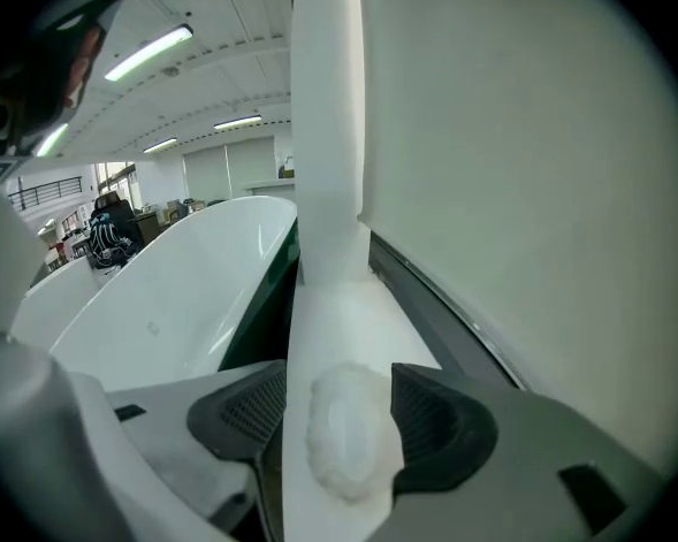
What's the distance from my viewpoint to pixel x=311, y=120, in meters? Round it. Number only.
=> 0.33
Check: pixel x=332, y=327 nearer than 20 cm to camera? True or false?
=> false
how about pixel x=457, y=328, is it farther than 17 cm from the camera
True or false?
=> true
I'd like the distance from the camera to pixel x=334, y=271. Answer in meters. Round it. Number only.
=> 0.49
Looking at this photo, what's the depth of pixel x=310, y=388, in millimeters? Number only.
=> 222
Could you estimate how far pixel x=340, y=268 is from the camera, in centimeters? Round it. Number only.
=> 49
